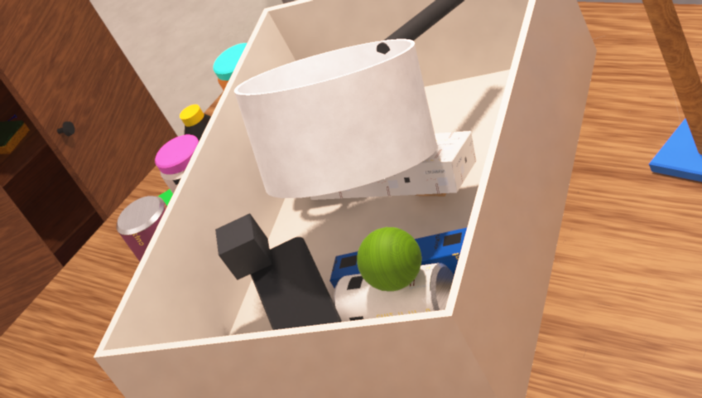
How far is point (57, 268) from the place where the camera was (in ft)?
8.365

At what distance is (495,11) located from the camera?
1.726 meters

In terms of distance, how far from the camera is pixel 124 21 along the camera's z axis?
3.938m

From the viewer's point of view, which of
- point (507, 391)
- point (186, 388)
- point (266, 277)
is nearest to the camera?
point (507, 391)

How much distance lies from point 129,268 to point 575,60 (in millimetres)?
637

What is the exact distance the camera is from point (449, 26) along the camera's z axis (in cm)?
176.0

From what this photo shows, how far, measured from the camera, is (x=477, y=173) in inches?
65.02

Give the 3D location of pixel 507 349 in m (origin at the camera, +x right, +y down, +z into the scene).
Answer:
(0.150, 0.144, 1.334)

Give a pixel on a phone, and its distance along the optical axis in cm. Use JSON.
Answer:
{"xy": [294, 288], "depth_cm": 151.3}

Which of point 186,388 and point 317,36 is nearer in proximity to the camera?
point 186,388

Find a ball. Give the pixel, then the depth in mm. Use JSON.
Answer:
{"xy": [389, 259], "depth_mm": 1406}

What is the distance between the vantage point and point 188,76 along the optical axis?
3529 mm

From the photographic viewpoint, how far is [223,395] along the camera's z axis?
4.602 feet

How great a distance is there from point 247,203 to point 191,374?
357mm

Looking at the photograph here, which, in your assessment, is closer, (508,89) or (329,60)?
(508,89)

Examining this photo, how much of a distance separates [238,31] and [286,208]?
1896 millimetres

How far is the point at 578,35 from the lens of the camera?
1.679 m

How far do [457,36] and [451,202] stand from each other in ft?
0.826

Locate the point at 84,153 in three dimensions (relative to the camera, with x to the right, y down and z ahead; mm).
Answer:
(-502, -85, 2615)
